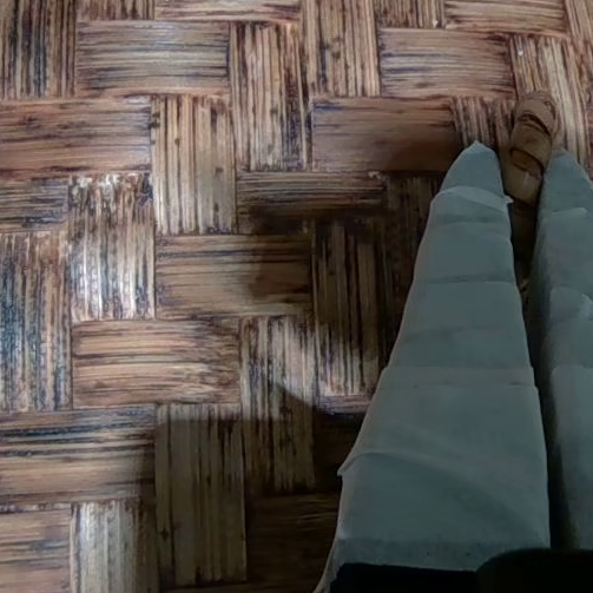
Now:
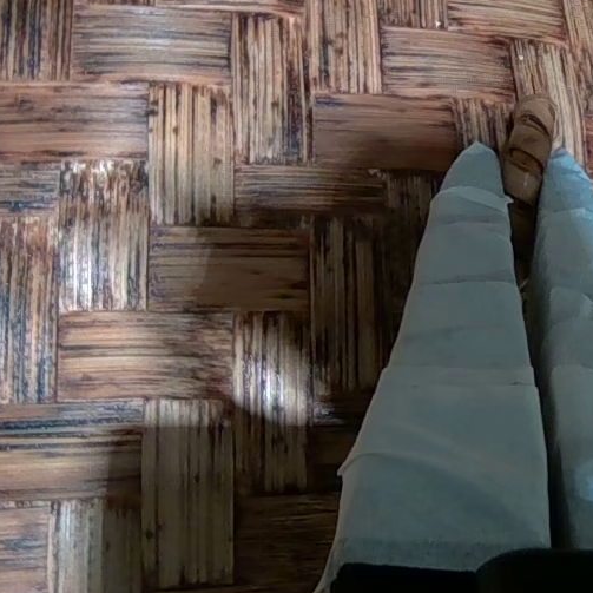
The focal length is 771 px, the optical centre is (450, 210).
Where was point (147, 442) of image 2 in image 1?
moved
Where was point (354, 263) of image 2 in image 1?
moved
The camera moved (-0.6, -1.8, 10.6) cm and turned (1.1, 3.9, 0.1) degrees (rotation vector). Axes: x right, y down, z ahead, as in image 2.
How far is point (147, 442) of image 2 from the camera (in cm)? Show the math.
Match in image 1: it moved, so can't triangulate
Depth: about 11.4 cm
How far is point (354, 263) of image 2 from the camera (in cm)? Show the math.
Match in image 1: it moved, so can't triangulate
Depth: about 13.1 cm
